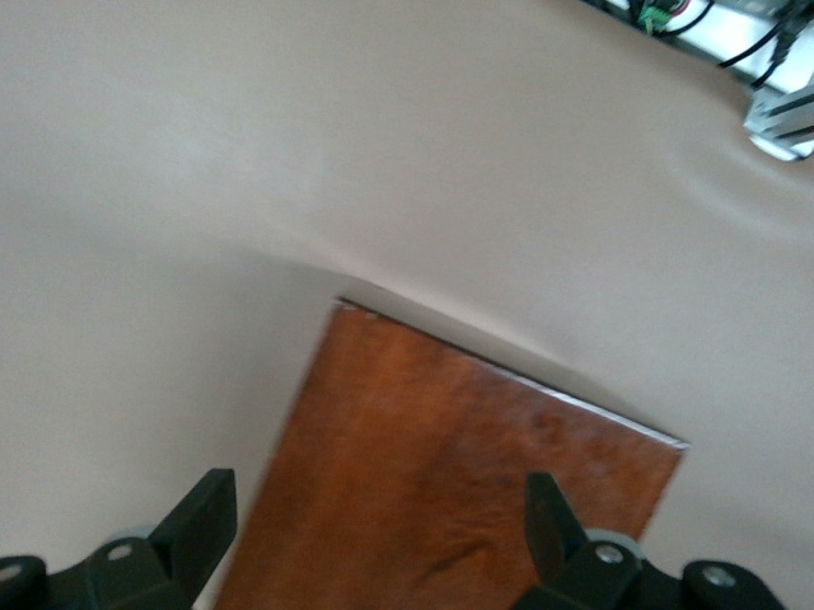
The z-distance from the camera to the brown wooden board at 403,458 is 327 mm.
